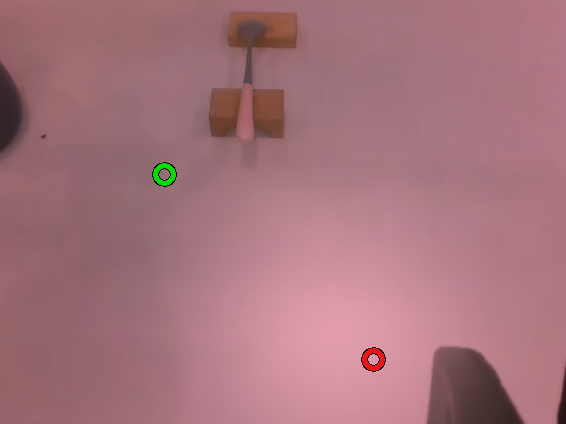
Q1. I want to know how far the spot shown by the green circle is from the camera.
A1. 53.9 cm.

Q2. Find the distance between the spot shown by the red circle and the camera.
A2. 46.8 cm.

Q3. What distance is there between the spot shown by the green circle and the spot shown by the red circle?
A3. 21.9 cm or so.

